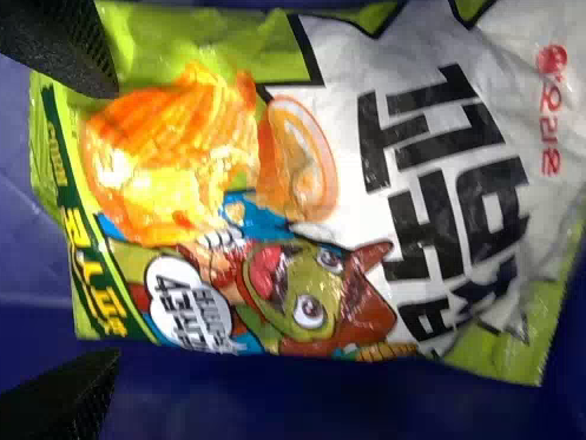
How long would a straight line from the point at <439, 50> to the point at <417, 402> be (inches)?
5.8 inches
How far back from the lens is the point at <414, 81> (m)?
0.158 meters
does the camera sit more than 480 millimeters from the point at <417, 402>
no
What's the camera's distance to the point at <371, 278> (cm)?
17.7 centimeters
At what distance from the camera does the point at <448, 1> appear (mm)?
164 millimeters
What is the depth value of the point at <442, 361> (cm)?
21.6 centimeters
